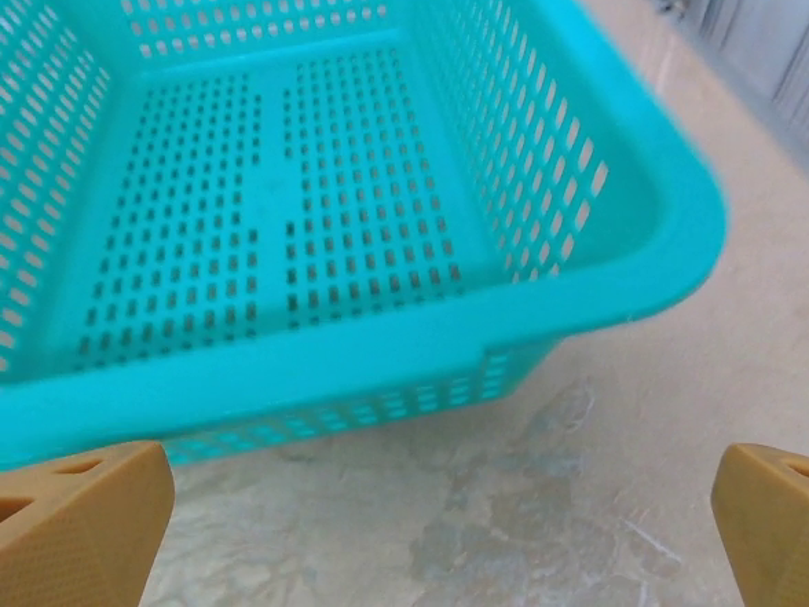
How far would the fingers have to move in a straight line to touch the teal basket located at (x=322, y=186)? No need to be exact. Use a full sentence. From the end effector fingertips to the teal basket it is 221 millimetres.
